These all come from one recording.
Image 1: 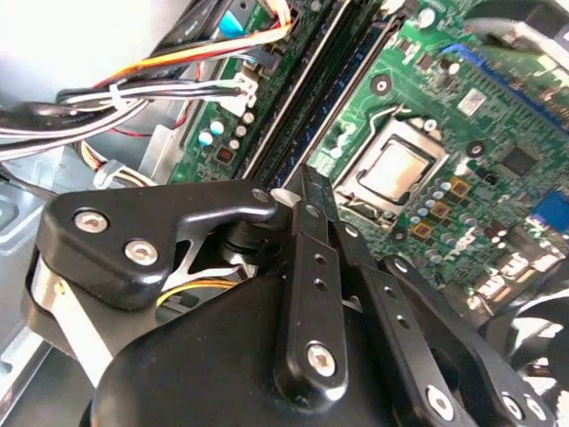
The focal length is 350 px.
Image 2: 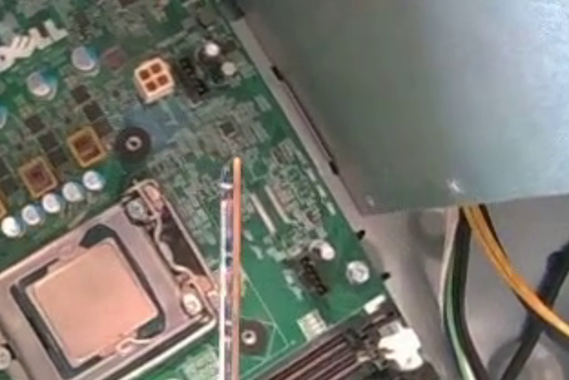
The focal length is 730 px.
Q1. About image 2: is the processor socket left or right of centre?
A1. left

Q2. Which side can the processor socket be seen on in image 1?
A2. right

